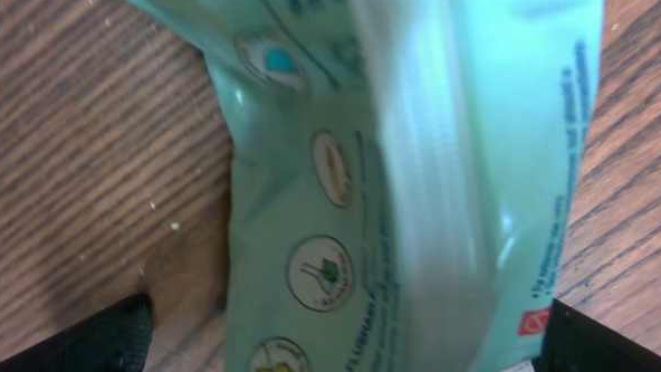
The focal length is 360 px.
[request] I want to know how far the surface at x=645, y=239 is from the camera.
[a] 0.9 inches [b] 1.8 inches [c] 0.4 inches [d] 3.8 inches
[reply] [d]
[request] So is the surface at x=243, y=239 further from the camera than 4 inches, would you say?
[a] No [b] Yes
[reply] [a]
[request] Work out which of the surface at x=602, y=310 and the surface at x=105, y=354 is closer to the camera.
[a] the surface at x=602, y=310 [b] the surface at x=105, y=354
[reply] [b]
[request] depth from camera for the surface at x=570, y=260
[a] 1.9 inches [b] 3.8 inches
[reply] [b]
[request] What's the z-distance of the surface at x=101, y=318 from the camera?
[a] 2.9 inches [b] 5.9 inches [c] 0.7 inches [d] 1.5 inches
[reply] [a]
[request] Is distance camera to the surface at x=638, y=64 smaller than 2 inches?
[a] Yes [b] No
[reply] [b]
